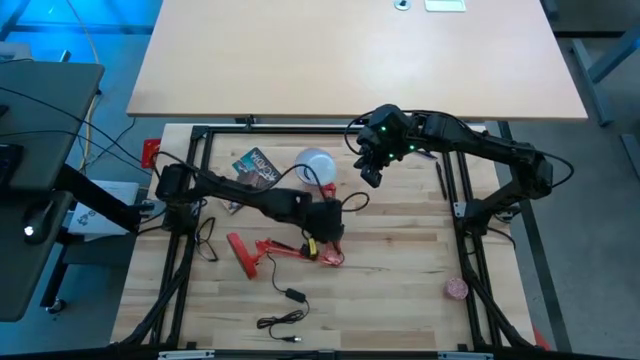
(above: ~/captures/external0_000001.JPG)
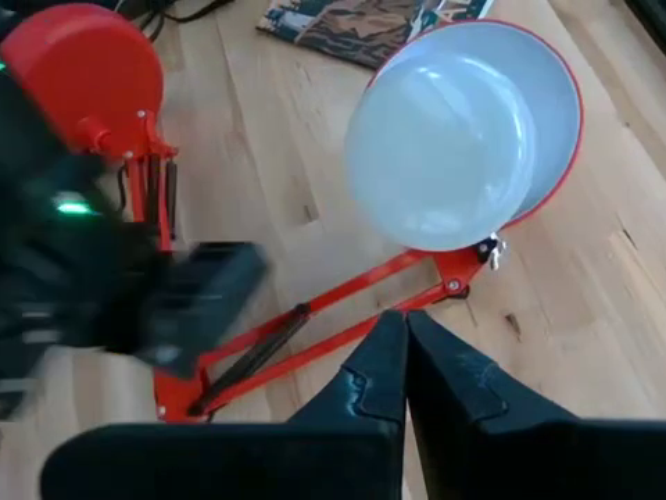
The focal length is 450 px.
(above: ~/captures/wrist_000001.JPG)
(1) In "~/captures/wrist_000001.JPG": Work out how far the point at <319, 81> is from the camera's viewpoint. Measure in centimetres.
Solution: Approximately 44.3 cm
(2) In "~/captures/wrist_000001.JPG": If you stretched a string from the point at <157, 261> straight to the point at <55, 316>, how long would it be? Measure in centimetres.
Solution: Approximately 5.4 cm
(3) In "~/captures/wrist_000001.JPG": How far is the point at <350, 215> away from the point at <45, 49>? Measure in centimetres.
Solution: Approximately 25.1 cm
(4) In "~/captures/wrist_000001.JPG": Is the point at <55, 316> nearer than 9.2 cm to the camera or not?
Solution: No
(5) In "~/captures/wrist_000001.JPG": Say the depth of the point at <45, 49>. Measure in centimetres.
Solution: Approximately 32.9 cm
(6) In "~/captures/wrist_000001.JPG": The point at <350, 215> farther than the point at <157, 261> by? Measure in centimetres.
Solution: Approximately 15.2 cm
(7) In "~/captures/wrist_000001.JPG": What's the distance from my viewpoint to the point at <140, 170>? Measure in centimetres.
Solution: Approximately 40.1 cm
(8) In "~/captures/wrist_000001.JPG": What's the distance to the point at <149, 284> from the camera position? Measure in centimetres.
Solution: Approximately 22.3 cm
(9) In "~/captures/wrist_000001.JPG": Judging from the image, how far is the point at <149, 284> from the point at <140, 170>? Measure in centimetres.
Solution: Approximately 21.2 cm
